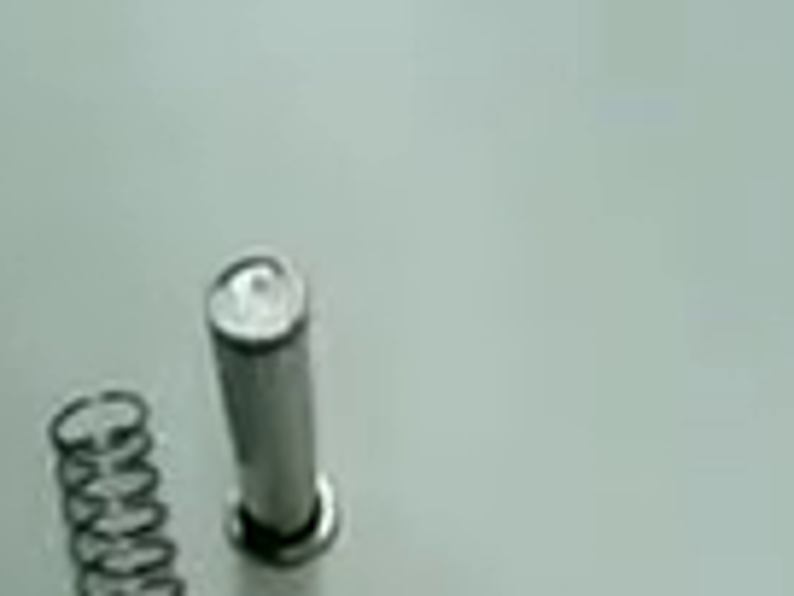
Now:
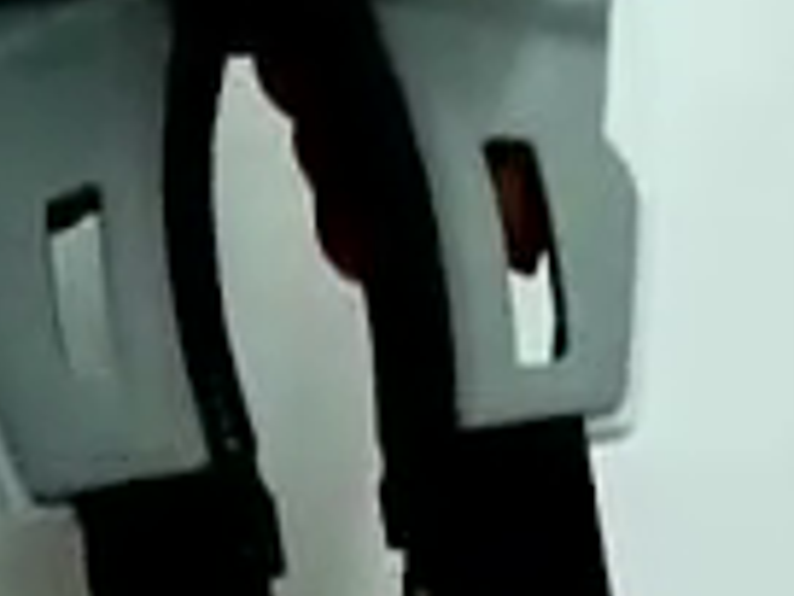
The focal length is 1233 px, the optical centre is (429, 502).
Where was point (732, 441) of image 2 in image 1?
out of view
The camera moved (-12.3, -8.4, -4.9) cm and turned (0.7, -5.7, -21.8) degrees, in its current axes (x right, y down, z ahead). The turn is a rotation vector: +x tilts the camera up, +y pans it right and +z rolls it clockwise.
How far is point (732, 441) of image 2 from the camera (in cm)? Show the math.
In image 1: out of view, so can't triangulate
Estimated depth ≈ 27.7 cm
